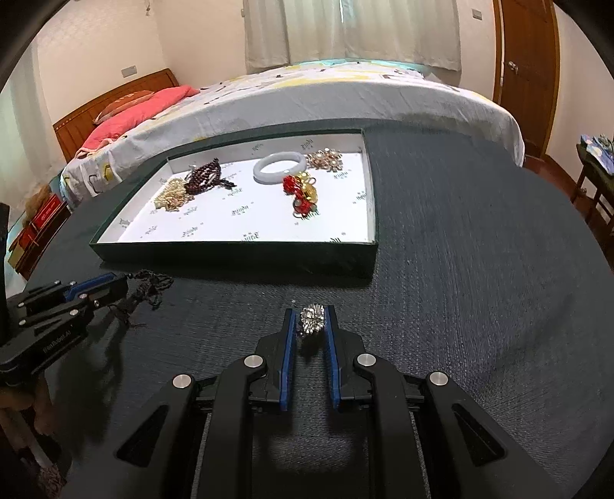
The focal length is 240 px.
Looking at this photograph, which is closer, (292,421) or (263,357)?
(263,357)

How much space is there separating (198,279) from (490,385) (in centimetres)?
23.3

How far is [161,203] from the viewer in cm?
27.6

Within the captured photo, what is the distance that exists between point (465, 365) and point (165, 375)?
202 mm

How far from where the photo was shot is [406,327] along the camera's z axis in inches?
5.38

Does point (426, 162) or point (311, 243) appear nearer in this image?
point (311, 243)

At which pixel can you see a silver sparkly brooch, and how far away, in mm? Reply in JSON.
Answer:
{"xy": [312, 319], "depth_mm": 131}

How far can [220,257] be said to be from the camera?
16.9 centimetres

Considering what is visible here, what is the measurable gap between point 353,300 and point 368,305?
11mm

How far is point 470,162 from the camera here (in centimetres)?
28.1

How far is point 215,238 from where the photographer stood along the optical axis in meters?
0.215

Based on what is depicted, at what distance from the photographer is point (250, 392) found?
0.064 m

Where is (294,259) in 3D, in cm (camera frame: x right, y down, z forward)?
(-1.0, 0.2, 15.9)

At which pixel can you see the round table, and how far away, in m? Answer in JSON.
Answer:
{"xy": [480, 249], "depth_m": 0.167}

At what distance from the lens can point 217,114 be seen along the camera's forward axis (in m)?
0.501

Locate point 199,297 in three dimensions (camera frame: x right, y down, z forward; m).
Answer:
(-0.089, 0.032, 0.173)

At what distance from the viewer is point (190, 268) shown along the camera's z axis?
0.190 meters

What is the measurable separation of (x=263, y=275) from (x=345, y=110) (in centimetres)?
44.2

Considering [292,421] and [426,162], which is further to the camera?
[426,162]
